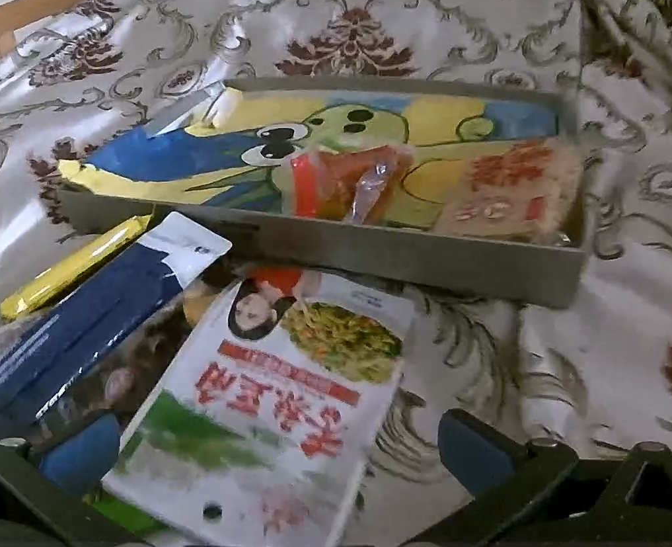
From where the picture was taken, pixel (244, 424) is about 19.6 cm away.
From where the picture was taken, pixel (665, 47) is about 42.3 cm away.
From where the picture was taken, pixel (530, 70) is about 49.7 cm away.
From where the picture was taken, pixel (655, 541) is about 5.3 cm away.
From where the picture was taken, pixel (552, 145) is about 27.6 cm away.
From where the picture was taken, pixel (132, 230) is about 26.0 cm away.
